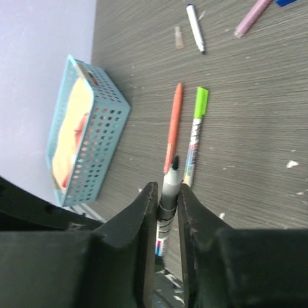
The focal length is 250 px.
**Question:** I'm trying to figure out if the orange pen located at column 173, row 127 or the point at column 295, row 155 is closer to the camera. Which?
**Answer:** Pretty sure it's the point at column 295, row 155.

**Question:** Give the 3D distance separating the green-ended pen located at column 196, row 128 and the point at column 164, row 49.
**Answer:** They're about 0.164 m apart.

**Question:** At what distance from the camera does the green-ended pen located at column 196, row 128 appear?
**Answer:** It's roughly 0.334 m from the lens.

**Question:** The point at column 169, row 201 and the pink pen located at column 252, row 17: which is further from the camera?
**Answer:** I think the pink pen located at column 252, row 17.

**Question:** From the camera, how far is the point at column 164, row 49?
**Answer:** Estimated at 0.415 m.

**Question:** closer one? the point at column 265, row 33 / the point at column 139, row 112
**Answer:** Going with the point at column 265, row 33.

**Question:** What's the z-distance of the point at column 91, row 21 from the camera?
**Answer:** 0.744 m.

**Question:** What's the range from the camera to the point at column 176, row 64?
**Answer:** I'd say 0.388 m.

